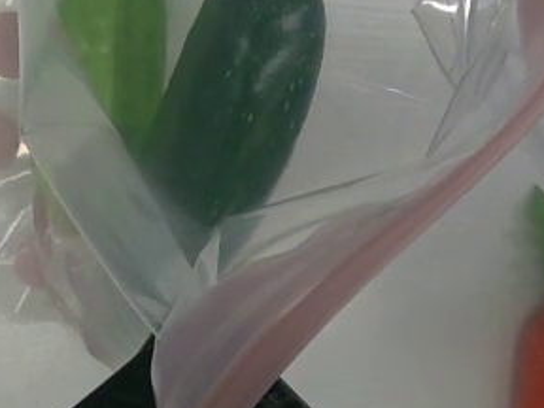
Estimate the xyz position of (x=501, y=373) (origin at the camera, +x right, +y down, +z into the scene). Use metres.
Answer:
(0.118, 0.088, 0.384)

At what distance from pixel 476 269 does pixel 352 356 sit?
7.5 cm

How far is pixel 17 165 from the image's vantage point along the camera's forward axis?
296 mm

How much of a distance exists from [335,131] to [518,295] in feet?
0.429

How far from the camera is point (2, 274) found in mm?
310

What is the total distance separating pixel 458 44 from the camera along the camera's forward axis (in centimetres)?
33.6

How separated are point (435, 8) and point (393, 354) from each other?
0.164 metres

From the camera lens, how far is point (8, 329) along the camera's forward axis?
1.037ft

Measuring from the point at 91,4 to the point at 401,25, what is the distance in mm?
138

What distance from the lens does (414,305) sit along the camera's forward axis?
363 millimetres

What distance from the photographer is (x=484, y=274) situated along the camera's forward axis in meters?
0.368

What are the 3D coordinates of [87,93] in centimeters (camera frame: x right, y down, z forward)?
(-6.6, -3.9, 26.3)

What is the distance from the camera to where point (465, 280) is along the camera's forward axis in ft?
1.202

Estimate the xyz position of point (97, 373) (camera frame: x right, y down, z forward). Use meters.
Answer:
(-0.080, 0.077, 0.331)

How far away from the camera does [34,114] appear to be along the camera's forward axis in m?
0.284

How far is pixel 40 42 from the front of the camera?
276 millimetres

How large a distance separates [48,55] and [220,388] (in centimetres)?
21.0
